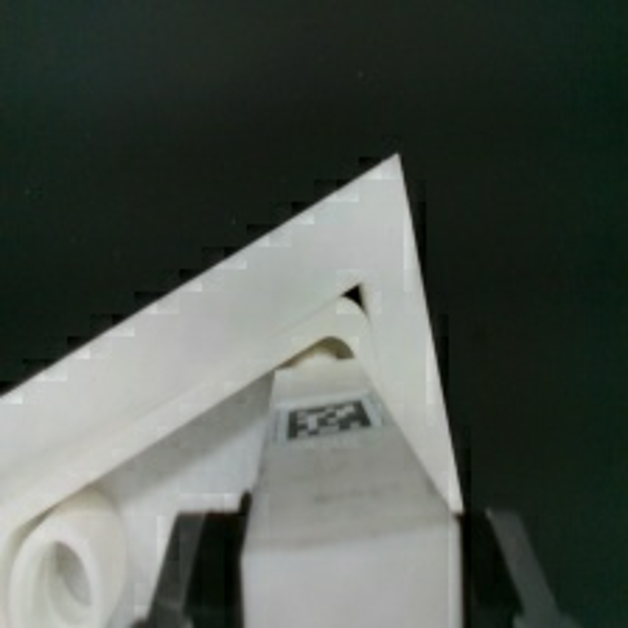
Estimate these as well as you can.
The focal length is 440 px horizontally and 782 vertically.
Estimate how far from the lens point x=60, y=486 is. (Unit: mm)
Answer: Roughly 159 millimetres.
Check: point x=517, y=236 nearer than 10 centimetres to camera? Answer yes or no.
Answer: No
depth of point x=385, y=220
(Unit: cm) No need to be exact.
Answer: Around 16 centimetres.
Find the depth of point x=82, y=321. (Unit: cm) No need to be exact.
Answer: The depth is 18 centimetres.
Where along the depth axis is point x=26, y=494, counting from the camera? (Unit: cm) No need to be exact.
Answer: Roughly 16 centimetres from the viewpoint.
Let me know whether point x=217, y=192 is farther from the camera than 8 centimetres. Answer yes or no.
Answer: Yes
